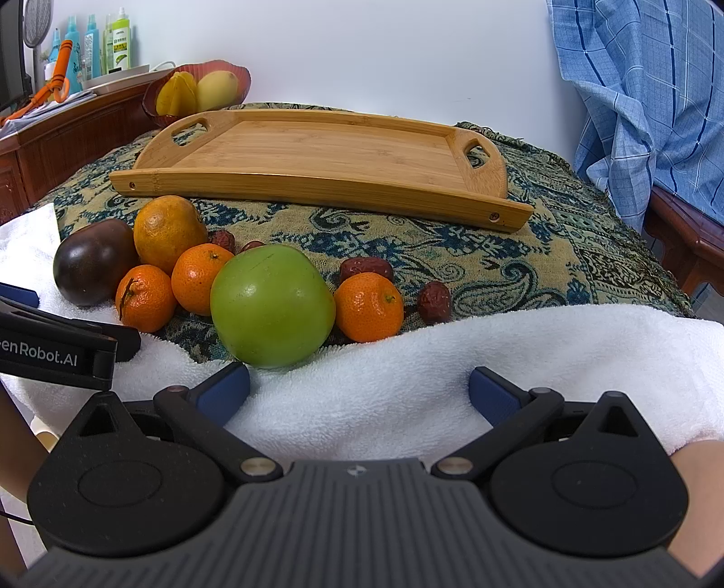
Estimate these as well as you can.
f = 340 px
What's the camera depth reading for pixel (x=381, y=234)?
(1) 112 cm (2) 52 cm (3) 24 cm (4) 239 cm
(3) 24 cm
Find the depth of pixel (x=104, y=214).
(1) 17 cm (2) 25 cm
(2) 25 cm
So which is further, pixel (x=181, y=170) or pixel (x=369, y=97)?
(1) pixel (x=181, y=170) (2) pixel (x=369, y=97)
(2) pixel (x=369, y=97)
Find the distance between pixel (x=476, y=128) and the camera.
(1) 101 cm (2) 168 cm (3) 60 cm
(3) 60 cm
Of pixel (x=185, y=159) and pixel (x=612, y=201), which has the smaller depth?
(1) pixel (x=185, y=159) (2) pixel (x=612, y=201)
(1) pixel (x=185, y=159)
If you measured straight from pixel (x=185, y=159) to pixel (x=381, y=234) with a ruler, what would you get?
(1) 12 cm (2) 24 cm (3) 35 cm (4) 17 cm
(2) 24 cm
